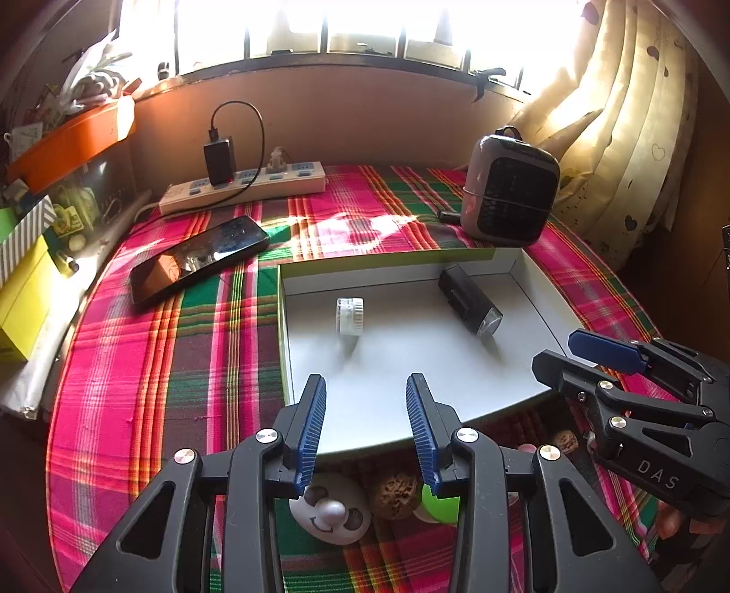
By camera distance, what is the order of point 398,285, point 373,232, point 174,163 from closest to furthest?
point 398,285 < point 373,232 < point 174,163

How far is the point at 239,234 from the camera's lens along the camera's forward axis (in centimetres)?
27.6

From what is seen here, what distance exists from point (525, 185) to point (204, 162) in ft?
1.749

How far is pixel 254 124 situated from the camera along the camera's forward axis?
0.400m

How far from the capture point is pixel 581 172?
17.53 inches

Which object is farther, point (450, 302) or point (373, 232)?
point (373, 232)

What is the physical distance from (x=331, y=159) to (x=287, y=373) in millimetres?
457

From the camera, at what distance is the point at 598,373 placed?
0.317 ft

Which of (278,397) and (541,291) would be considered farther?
(541,291)

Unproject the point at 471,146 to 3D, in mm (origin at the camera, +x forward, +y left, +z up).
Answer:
(492, -226, 345)

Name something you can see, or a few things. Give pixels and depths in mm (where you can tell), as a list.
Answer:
- panda toy (331,509): 110 mm
- small white jar (350,316): 193 mm
- curtain (630,137)
- black light (470,301): 214 mm
- charger (220,160): 315 mm
- black phone (199,257): 248 mm

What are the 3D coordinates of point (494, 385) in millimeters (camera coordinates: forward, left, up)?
(190, -97, -57)

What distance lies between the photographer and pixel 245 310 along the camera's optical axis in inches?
8.68

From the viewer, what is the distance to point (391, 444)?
12.8 cm

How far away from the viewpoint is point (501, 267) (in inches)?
10.60

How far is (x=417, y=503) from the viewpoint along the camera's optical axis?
0.389ft

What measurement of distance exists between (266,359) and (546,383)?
182 millimetres

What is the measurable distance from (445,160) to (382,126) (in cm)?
15.3
